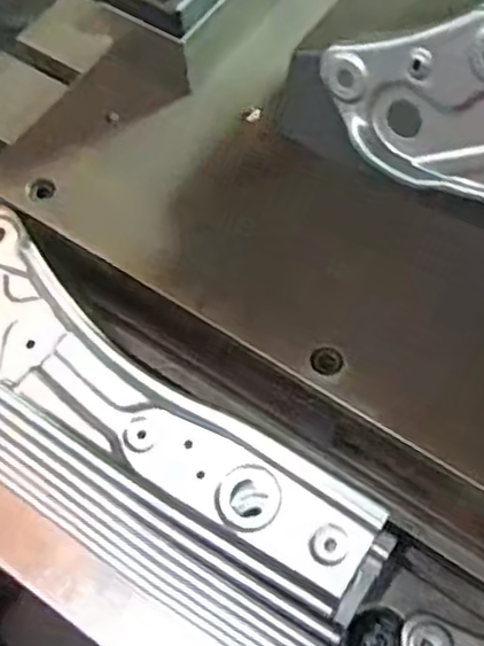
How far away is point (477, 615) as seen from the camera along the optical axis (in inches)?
20.79

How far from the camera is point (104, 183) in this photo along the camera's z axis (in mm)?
559

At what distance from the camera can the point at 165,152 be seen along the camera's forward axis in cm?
56.0

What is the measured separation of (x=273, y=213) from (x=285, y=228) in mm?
14

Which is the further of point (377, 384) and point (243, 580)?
point (377, 384)

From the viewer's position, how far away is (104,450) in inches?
19.38

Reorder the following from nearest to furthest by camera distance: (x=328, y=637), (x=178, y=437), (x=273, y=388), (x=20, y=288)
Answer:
(x=328, y=637)
(x=178, y=437)
(x=20, y=288)
(x=273, y=388)

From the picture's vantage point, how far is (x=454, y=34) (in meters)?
0.418

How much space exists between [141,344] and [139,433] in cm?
14.0

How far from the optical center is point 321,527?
0.457 metres

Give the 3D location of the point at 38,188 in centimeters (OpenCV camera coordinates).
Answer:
(-14.9, -9.8, 55.4)

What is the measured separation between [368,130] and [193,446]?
238mm

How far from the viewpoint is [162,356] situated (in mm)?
620

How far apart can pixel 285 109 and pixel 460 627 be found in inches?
15.91

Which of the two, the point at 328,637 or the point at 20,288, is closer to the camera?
the point at 328,637

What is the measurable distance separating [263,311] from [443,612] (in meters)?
0.266

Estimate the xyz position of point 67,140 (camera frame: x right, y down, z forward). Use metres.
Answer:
(-0.136, -0.142, 0.592)

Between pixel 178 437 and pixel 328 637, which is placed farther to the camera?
pixel 178 437

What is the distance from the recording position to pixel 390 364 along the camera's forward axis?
1.773ft

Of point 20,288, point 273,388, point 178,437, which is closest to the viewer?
point 178,437

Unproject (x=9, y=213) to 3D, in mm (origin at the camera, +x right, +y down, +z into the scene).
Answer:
(-170, -79, 554)

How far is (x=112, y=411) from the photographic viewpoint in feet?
1.632

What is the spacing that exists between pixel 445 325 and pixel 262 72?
24.2 centimetres
